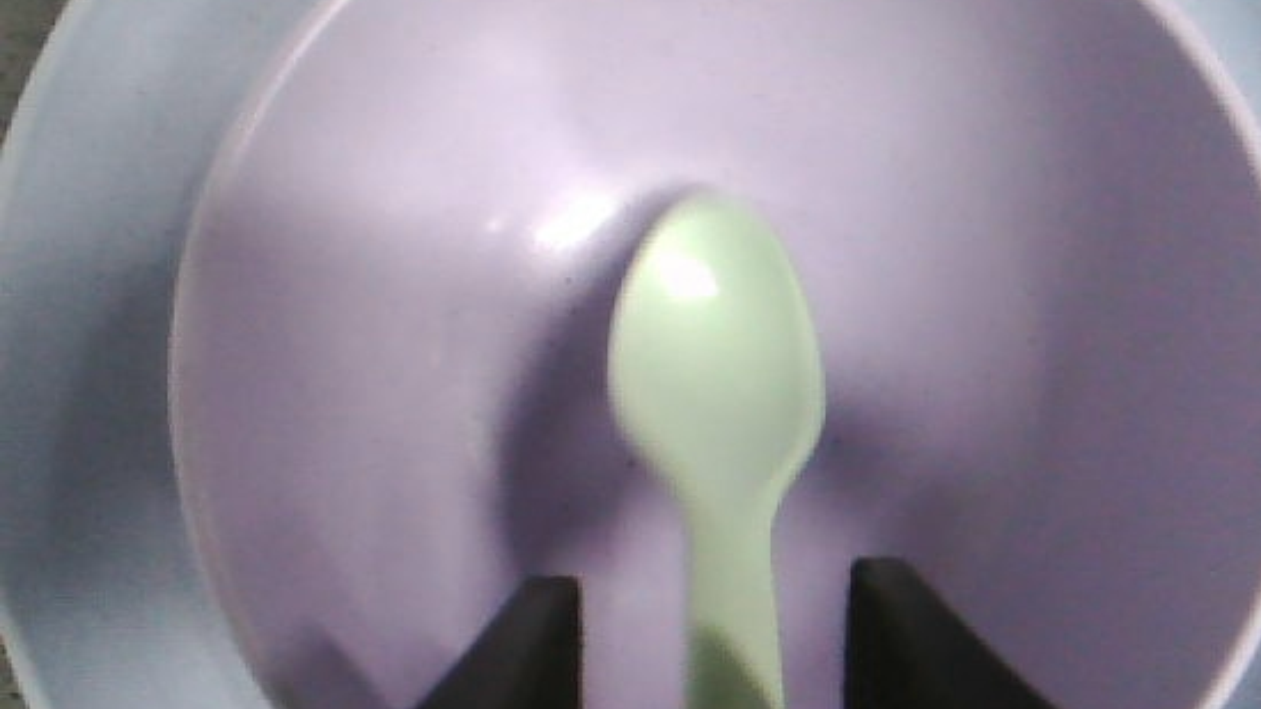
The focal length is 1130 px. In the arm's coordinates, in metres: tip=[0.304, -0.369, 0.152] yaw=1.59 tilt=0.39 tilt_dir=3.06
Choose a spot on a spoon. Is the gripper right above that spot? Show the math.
Spoon: at (716, 377)
Spot straight below the gripper: (704, 616)
Offset right in the image ≈ 0.004 m
Offset up in the image ≈ 0.028 m
Image right, in the arm's axes = (cos(yaw), sin(yaw)) = (cos(1.59), sin(1.59)) = (-0.019, 1.000)
Image up, in the arm's axes = (-sin(yaw), cos(yaw)) = (-1.000, -0.019)
Move = offset right × image right + offset up × image up = 0.004 × (-0.019, 1.000) + 0.028 × (-1.000, -0.019) = (-0.028, 0.003) m
New position = tip + move = (0.304, -0.369) + (-0.028, 0.003) = (0.276, -0.366) m
Length of the move = √((-0.028)² + 0.003²) = 0.028 m
Lined up (within 0.02 m)? 0.028 ≥ 0.02, so no
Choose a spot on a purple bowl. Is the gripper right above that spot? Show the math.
Purple bowl: at (1005, 166)
Spot straight below the gripper: (704, 616)
Offset right in the image ≈ 0.047 m
Offset up in the image ≈ 0.060 m
Image right, in the arm's axes = (cos(yaw), sin(yaw)) = (cos(1.59), sin(1.59)) = (-0.019, 1.000)
Image up, in the arm's axes = (-sin(yaw), cos(yaw)) = (-1.000, -0.019)
Move = offset right × image right + offset up × image up = 0.047 × (-0.019, 1.000) + 0.060 × (-1.000, -0.019) = (-0.061, 0.046) m
New position = tip + move = (0.304, -0.369) + (-0.061, 0.046) = (0.243, -0.323) m
Length of the move = √((-0.061)² + 0.046²) = 0.076 m
Lined up (within 0.02 m)? 0.076 ≥ 0.02, so no
